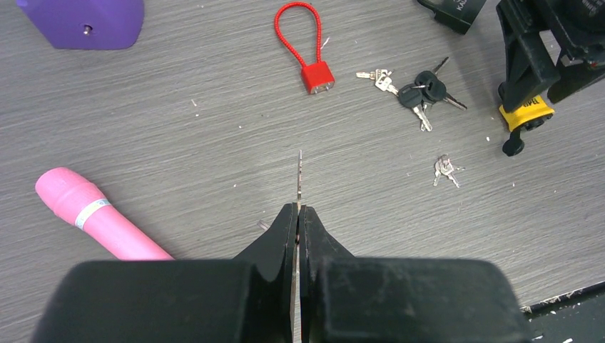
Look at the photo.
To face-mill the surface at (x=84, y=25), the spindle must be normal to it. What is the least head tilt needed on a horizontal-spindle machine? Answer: 10 deg.
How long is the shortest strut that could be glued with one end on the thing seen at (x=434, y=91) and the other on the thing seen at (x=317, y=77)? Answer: 10.7 cm.
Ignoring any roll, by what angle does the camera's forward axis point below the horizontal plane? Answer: 75 deg.
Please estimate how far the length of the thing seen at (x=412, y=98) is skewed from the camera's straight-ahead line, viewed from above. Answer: 43 deg.
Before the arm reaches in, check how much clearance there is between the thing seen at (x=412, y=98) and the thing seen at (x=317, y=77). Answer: 8.2 cm.
